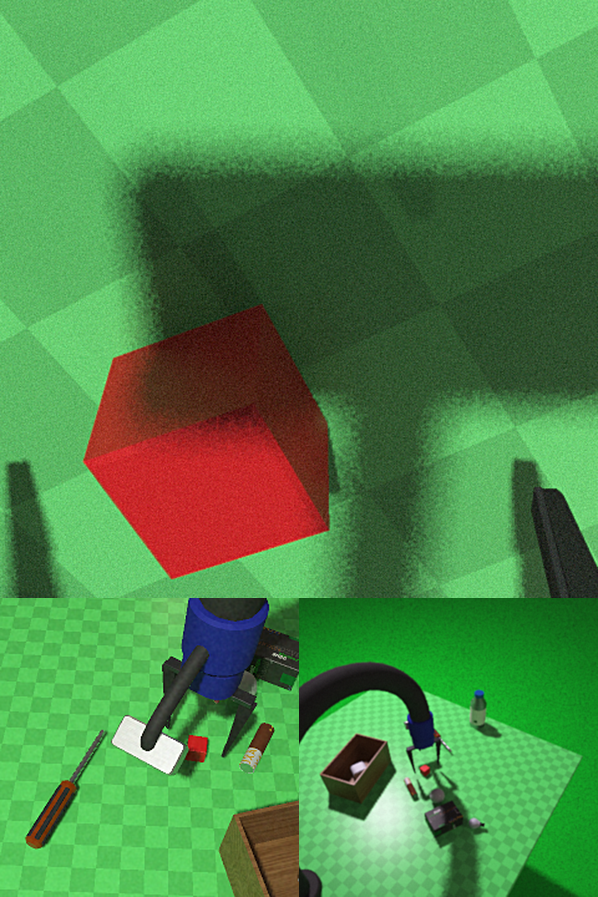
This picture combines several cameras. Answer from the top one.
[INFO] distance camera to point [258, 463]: 113 mm
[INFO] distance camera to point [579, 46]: 108 mm
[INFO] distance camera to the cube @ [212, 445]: 111 mm
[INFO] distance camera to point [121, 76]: 111 mm
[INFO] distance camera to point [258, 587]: 156 mm
